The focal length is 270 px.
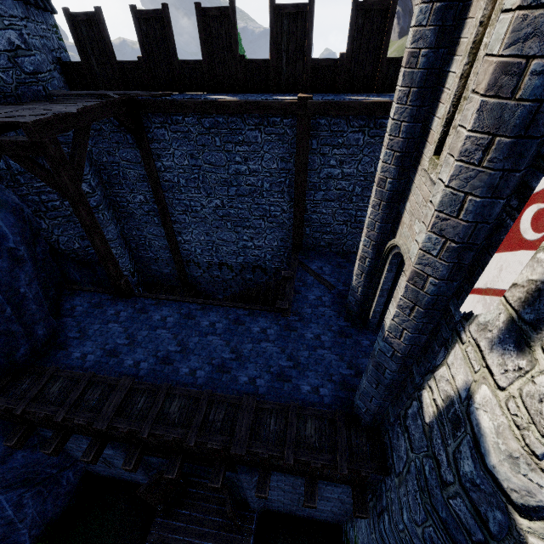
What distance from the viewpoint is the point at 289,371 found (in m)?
6.68

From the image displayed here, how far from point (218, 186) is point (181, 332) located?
16.7ft

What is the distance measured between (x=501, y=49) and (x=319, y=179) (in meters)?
6.97

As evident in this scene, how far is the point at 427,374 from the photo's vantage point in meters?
3.90

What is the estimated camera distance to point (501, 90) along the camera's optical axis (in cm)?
203

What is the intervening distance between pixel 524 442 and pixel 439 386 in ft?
4.54

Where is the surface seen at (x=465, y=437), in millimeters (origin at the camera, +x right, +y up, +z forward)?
(2068, -1768, 2908)

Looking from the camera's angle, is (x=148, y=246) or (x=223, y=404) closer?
(x=223, y=404)

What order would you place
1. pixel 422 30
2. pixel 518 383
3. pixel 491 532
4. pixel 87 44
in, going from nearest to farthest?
pixel 518 383, pixel 491 532, pixel 422 30, pixel 87 44

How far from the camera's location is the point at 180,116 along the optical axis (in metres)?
8.23

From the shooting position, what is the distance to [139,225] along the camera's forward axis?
1115 cm

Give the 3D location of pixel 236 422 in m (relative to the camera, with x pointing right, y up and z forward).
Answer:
(-0.75, -3.20, 5.81)

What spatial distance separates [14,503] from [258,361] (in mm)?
8288

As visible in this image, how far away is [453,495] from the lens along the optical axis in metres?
3.06

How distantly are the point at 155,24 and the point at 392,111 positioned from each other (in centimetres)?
741

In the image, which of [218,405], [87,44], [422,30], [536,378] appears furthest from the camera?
[87,44]

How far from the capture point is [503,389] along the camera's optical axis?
2.43m

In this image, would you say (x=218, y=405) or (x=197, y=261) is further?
(x=197, y=261)

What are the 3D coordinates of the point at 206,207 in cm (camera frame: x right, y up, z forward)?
(-245, 239, 1012)

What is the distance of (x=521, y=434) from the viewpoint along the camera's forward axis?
86.4 inches

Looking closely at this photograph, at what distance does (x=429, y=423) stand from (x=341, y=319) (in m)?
4.28

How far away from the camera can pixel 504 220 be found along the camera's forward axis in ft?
8.57

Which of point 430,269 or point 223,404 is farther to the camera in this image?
point 223,404
